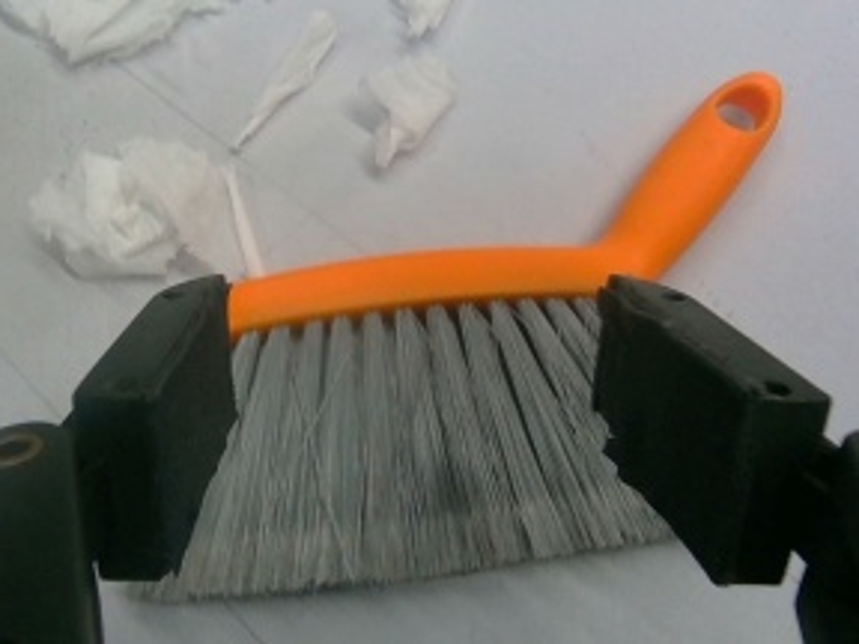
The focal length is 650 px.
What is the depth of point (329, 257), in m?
0.192
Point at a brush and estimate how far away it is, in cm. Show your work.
Location: (338, 427)
Opposite edges: (411, 253), (524, 558)
Size in pixels = √((524 − 411)² + (558 − 253)²) = 325 px
Actual size ≈ 7.7 cm
Depth = focal length × actual size ÷ size in pixels = 650 × 7.7 ÷ 325 = 15.4 cm
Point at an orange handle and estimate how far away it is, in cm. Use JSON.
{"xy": [693, 174], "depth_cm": 19.2}
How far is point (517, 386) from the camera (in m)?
0.158
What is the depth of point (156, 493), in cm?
6.9
